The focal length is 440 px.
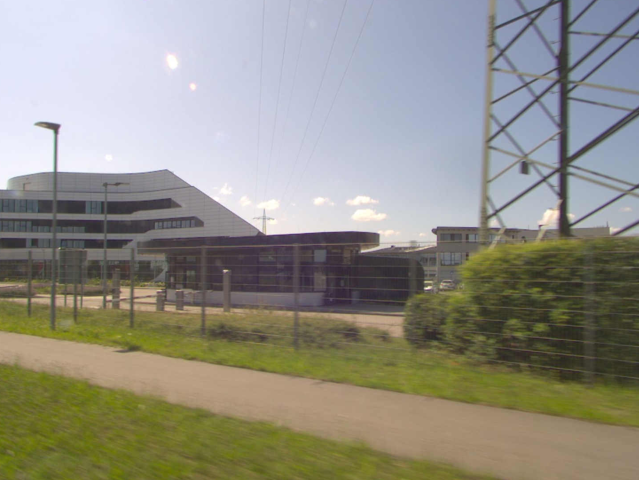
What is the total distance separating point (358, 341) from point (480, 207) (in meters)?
4.46

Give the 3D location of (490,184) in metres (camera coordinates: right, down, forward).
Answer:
(4.25, -1.33, 11.36)

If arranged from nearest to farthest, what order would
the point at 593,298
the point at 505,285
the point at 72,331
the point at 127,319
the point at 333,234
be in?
the point at 593,298 → the point at 505,285 → the point at 72,331 → the point at 127,319 → the point at 333,234

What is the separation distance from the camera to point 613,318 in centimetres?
679

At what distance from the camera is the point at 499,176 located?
11.6 metres

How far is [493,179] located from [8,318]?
1410 cm

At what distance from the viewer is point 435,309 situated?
32.3 feet

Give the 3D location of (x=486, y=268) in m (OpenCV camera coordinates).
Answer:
(2.97, 0.51, 8.09)

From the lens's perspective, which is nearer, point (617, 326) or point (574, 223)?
point (617, 326)

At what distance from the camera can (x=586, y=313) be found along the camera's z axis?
6378 millimetres

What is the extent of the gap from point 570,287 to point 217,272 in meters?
6.77

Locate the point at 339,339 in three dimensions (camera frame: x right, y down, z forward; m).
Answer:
(0.46, 2.28, 10.33)

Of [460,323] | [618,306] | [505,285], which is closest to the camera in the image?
[618,306]

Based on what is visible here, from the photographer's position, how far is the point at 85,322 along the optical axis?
39.7 ft

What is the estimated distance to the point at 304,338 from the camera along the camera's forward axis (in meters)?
9.78

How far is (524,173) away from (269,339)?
8.04m

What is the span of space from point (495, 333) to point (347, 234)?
2103 cm

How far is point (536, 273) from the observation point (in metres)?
7.45

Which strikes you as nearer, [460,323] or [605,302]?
[605,302]

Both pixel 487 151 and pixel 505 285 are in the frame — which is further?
pixel 487 151

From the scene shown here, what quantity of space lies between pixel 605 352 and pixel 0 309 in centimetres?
1712

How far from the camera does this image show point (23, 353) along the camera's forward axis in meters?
7.63

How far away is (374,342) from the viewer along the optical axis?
12.0 metres
